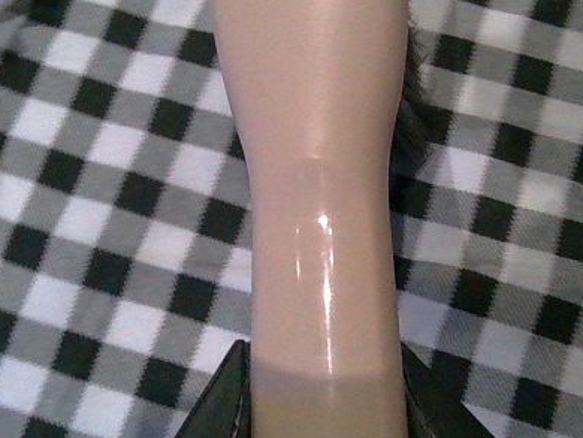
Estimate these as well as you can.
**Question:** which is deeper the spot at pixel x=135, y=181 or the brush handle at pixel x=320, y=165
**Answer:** spot at pixel x=135, y=181

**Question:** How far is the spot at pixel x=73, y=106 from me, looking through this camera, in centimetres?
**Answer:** 17.6

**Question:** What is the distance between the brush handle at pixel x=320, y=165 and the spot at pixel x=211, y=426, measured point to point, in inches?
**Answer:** 1.7

